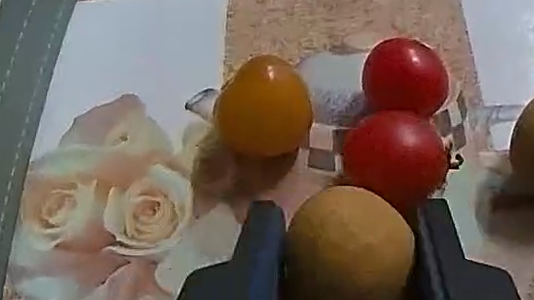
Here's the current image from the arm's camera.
Estimate how far from the lens the green-walled tray at x=20, y=79 is. A rough figure will do.

around 0.13 meters

Estimate the true distance between the green-walled tray at x=20, y=79 and the orange tomato at x=263, y=106. A rough figure will do.

around 0.06 meters

closest to cam between the round yellow-brown fruit at x=348, y=256 and the orange tomato at x=263, y=106?

the round yellow-brown fruit

Would a 0.04 meters slot accommodate the orange tomato at x=263, y=106 widthwise?

yes

